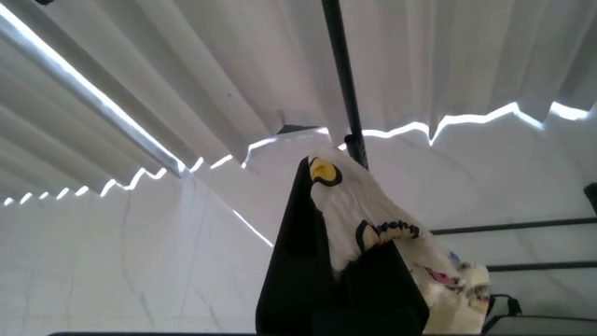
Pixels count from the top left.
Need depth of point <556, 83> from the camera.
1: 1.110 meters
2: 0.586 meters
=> 1
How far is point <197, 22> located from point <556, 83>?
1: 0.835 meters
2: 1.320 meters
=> 2
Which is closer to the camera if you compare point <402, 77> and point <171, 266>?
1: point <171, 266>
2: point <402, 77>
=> 2
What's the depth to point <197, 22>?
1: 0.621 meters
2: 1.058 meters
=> 2
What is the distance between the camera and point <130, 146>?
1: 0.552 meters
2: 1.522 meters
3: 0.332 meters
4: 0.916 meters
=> 2
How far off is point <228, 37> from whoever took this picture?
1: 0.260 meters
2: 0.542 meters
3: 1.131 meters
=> 3
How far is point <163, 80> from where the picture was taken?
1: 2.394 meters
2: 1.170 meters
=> 2
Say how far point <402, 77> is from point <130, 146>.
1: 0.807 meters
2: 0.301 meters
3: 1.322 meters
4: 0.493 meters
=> 3
